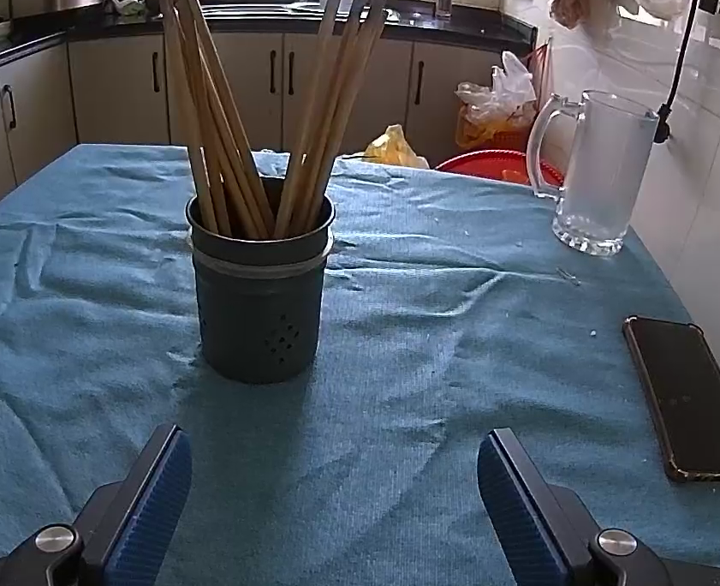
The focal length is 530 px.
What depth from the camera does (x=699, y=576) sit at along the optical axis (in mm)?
66

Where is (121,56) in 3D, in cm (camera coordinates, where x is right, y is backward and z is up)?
(-73.0, -139.3, 73.9)

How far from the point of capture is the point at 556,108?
18.60 inches

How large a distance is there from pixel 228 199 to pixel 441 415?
0.180 m

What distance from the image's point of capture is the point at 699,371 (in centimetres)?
34.1

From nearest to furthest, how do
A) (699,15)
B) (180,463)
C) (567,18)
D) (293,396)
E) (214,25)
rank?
(180,463), (293,396), (699,15), (567,18), (214,25)

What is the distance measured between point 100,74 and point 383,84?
2.933ft

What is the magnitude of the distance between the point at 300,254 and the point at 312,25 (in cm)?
130.3

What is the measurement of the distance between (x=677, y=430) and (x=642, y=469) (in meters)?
0.045

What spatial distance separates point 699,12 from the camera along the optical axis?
520 mm

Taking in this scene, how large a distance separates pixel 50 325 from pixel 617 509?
38.7 centimetres

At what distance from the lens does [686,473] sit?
0.874ft

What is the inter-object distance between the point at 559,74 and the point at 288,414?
1124 mm

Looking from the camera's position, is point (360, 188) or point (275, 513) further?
point (360, 188)

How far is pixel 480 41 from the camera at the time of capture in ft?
4.367

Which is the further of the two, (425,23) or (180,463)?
(425,23)

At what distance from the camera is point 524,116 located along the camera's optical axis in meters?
1.225

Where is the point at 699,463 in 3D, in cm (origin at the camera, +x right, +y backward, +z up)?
(21.8, -27.2, -10.7)

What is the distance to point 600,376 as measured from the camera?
1.133ft

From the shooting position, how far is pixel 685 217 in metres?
0.600

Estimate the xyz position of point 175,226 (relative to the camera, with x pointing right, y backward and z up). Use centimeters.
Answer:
(-16.7, -45.7, 6.1)

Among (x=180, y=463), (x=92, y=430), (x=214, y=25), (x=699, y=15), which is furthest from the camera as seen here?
(x=214, y=25)

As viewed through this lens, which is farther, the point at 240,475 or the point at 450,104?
the point at 450,104
